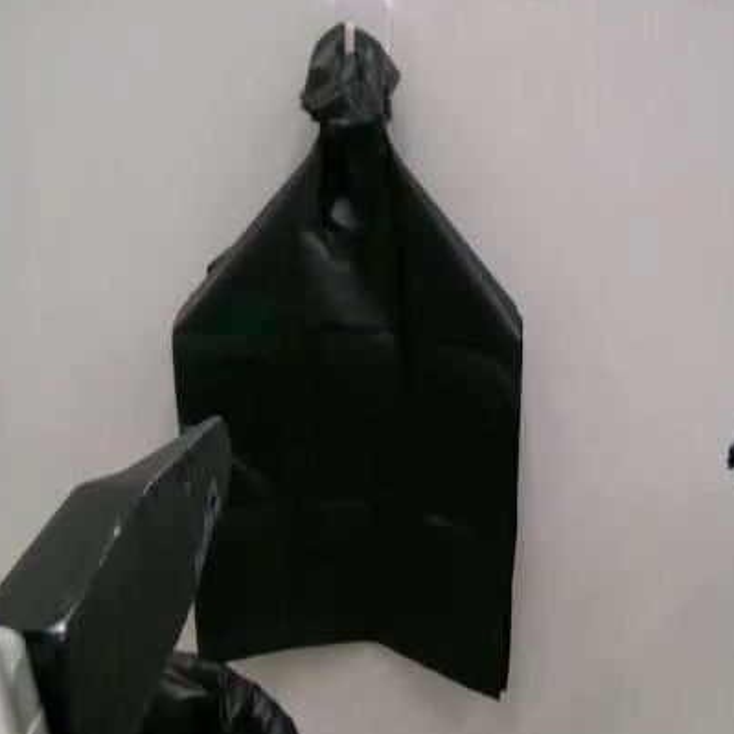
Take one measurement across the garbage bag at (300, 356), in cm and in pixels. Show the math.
Real span: about 28.9 cm
Edge pixels: (173, 352), (522, 364)
Span in the image = sqrt((522 - 173)^2 + (364 - 352)^2) = 349 px
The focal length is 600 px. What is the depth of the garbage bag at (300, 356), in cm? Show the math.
Distance from the camera = focal length * real span / span in the image = 600 * 28.9 / 349 = 49.7 cm
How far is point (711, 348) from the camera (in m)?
0.50
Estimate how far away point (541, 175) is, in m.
0.49
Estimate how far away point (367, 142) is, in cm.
46.1
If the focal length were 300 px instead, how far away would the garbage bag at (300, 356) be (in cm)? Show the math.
Distance from the camera = focal length * real span / span in the image = 300 * 28.9 / 349 = 24.8 cm
